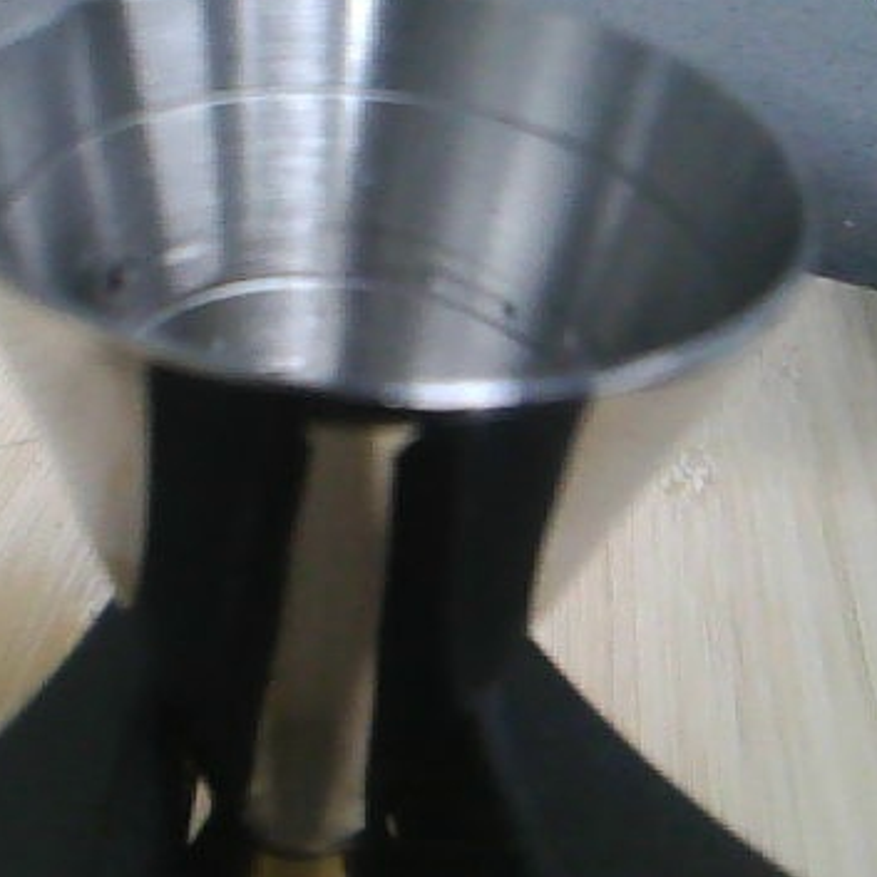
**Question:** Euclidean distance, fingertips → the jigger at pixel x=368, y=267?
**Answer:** 45 mm

